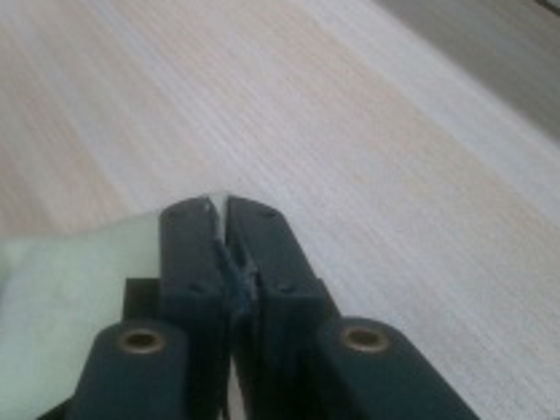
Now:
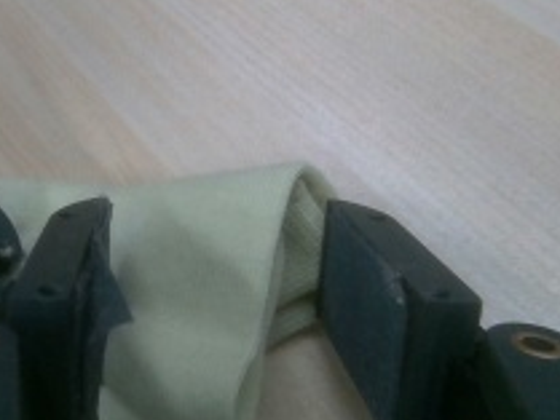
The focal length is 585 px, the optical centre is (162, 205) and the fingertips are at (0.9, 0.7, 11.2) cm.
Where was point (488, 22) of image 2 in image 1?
[429, 136]
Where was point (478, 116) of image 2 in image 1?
[413, 216]
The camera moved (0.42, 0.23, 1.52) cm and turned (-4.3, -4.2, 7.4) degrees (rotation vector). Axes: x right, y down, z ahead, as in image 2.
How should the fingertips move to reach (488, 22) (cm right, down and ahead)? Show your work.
In image 1: (429, 136)
Lens distortion: small
Corrected for the turn = (429, 136) rotated by (4.3, 4.2, -7.4) degrees = (472, 49)
Disparity in y = 49 − 22 = 27 px
Pixels from centre = 49 − 205 = -156 px
Depth = (focal length × move down − pixels from centre × move ahead) / disparity = (585 × 0.23 − (-156) × 1.52) / 27 = (134.55 − (-237.12)) / 27 = 371.67 / 27 = 13.8 cm
Right of the camera = (x − centre x) × depth / focal length = (488 − 162) × 13.8 / 585 = 7.7 cm
Down from the camera = (y − centre y) × depth / focal length = (22 − 205) × 13.8 / 585 = -4.3 cm
From the fingertips = (right, down, depth) − fingertips = (7.7, -4.3, 13.8) − (0.9, 0.7, 11.2) = (6.8, -5.0, 2.6) cm
Between the fingers? no
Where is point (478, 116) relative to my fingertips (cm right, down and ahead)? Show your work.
In image 1: (413, 216)
Lens distortion: small, but the shift is too small to rely on once the turn is undone
Estimated depth ≈ 12.4 cm
Right of the camera = (x − centre x) × depth / focal length = (478 − 162) × 12.4 / 585 = 6.7 cm
Down from the camera = (y − centre y) × depth / focal length = (116 − 205) × 12.4 / 585 = -1.9 cm
From the fingertips = (right, down, depth) − fingertips = (6.7, -1.9, 12.4) − (0.9, 0.7, 11.2) = (5.8, -2.6, 1.2) cm
Between the fingers? no
